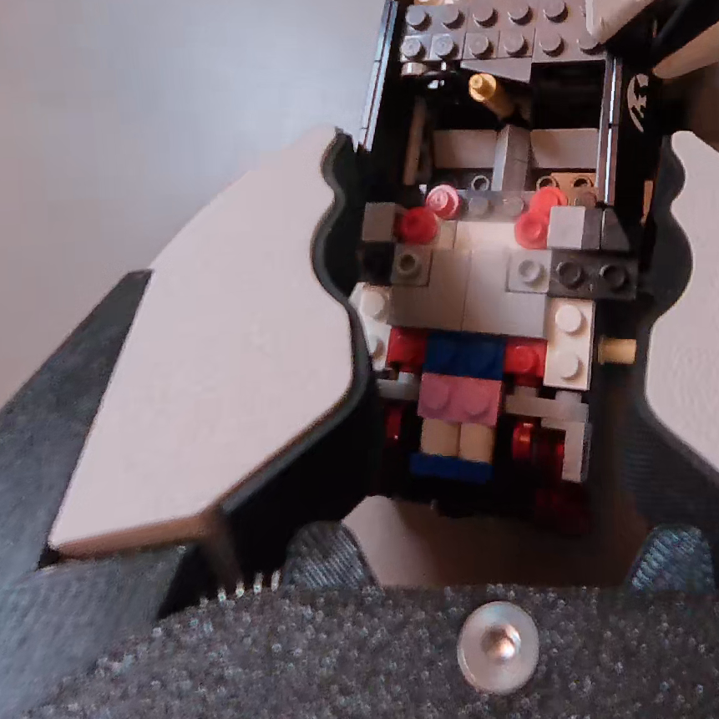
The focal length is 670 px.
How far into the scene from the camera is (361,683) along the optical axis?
0.182ft

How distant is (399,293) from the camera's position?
5.32 inches

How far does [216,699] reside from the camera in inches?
2.23

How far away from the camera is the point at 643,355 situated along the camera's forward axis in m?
0.075

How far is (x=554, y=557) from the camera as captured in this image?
0.140m

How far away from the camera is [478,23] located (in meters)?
0.129

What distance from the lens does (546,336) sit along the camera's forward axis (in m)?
0.123

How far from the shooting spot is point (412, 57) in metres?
0.134

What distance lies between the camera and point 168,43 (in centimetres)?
20.4
